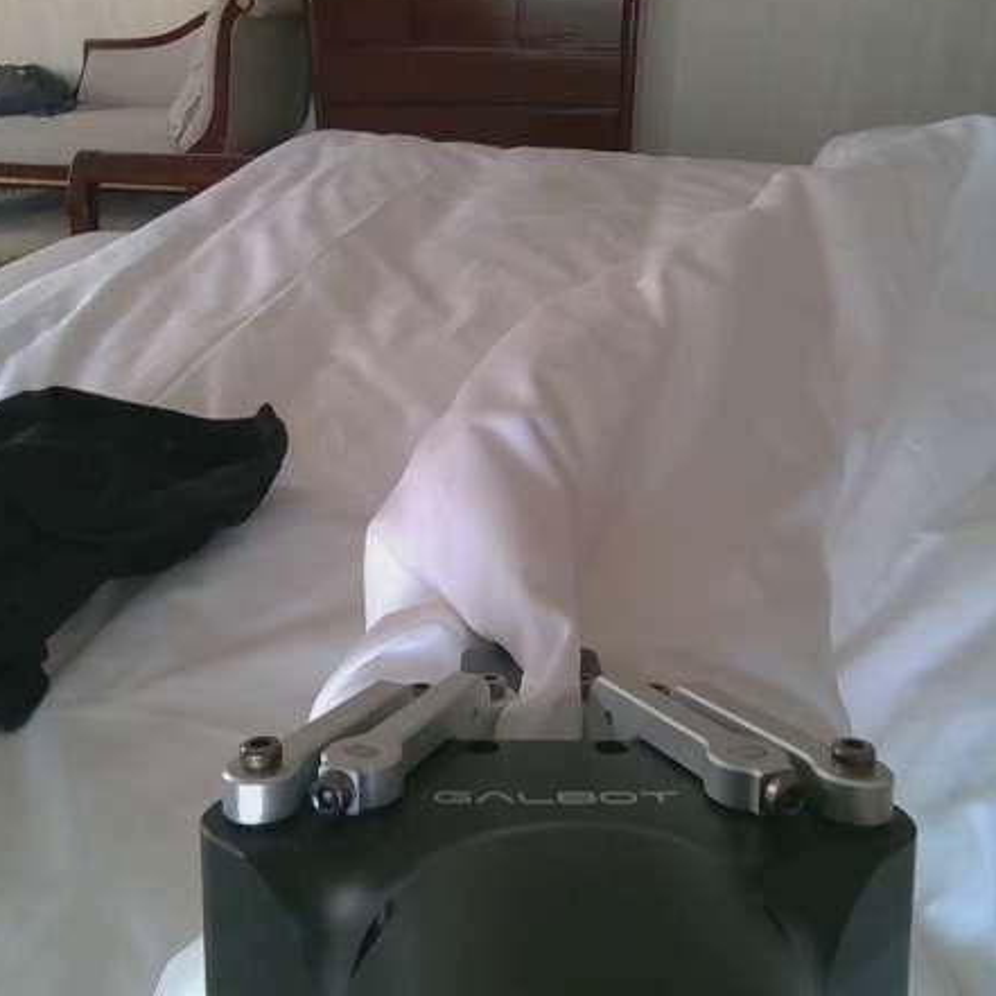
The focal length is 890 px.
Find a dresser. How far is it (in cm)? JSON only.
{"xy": [479, 53], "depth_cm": 298.7}
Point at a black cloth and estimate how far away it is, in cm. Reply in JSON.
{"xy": [12, 86], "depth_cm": 354.5}
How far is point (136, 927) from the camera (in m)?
0.354
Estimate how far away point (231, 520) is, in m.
0.584
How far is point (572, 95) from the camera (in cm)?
299.3
